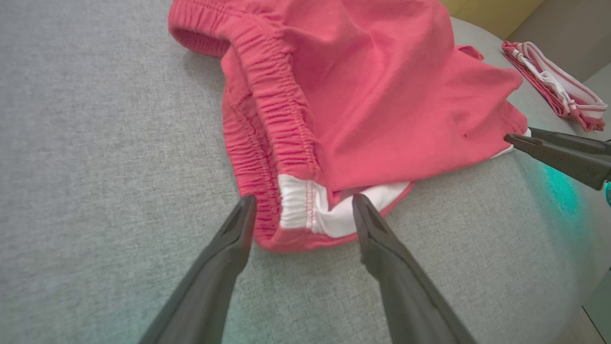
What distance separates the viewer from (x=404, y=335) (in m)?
0.059

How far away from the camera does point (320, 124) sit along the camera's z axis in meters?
0.134

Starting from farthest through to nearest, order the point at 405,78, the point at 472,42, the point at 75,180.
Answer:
the point at 472,42
the point at 405,78
the point at 75,180

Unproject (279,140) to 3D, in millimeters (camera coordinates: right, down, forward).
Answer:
(-11, -13, 98)

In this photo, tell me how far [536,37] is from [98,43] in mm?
1039

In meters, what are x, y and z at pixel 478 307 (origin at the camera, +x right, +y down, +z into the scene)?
(0.108, 0.085, 0.143)

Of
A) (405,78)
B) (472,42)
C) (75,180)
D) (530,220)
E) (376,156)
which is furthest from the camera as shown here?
(472,42)

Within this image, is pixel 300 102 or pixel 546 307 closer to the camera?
pixel 300 102

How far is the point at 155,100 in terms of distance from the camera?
13.4 centimetres

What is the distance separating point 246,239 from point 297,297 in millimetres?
47

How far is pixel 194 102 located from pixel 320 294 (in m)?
0.127

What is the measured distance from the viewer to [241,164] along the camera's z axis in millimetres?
120

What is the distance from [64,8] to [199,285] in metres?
0.214

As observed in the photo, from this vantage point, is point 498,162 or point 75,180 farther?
point 498,162

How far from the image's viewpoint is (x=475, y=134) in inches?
8.11

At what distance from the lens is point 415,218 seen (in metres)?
0.153

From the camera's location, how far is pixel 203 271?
0.066 metres

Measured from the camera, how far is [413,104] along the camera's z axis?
17.9 cm

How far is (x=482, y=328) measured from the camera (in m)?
0.138

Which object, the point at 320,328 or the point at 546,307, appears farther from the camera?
the point at 546,307

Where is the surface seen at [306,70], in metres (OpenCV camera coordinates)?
(0.000, -0.050, 0.121)

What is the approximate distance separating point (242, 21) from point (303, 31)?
0.033 m

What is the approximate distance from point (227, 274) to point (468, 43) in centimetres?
45.8
